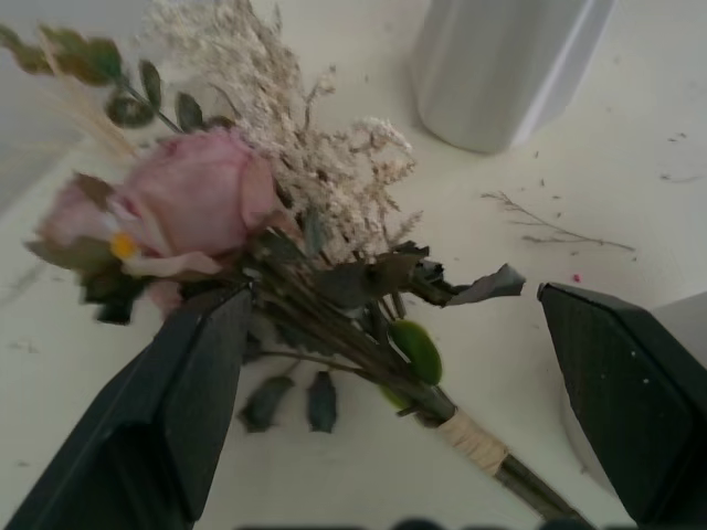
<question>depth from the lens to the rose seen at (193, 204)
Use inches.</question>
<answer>~5.0 in</answer>
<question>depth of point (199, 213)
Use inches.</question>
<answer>~5.0 in</answer>
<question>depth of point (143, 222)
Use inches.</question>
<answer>~4.9 in</answer>
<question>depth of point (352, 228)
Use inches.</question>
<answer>~5.5 in</answer>
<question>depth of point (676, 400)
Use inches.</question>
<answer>~2.4 in</answer>
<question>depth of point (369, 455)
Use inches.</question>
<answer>~7.0 in</answer>
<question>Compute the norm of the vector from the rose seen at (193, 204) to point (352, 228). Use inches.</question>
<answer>~1.9 in</answer>
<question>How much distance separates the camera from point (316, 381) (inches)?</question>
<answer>~7.2 in</answer>
